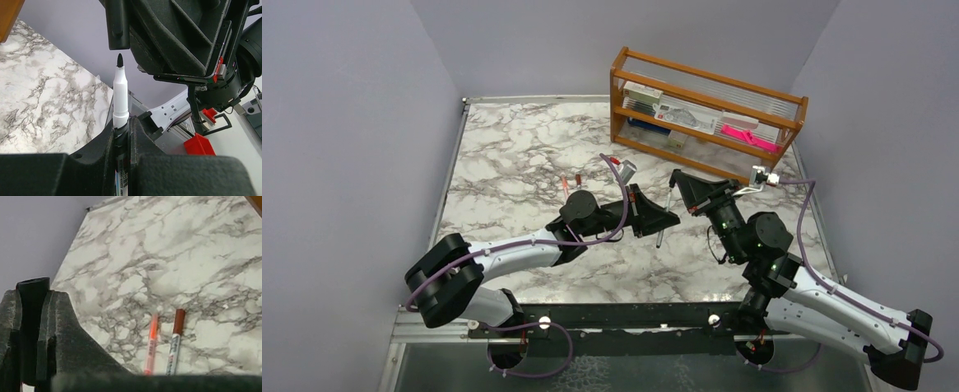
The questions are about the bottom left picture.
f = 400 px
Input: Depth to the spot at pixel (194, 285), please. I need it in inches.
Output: Approx. 23.8 inches.
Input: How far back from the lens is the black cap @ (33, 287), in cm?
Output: Approx. 13.6 centimeters.
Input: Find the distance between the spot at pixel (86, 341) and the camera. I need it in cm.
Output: Approx. 9.6 centimeters.
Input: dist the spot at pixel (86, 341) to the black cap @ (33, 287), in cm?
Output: Approx. 4.7 centimeters.
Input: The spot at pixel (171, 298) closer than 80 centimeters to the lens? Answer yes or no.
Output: Yes.
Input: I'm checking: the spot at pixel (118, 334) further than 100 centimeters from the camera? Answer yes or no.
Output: No.
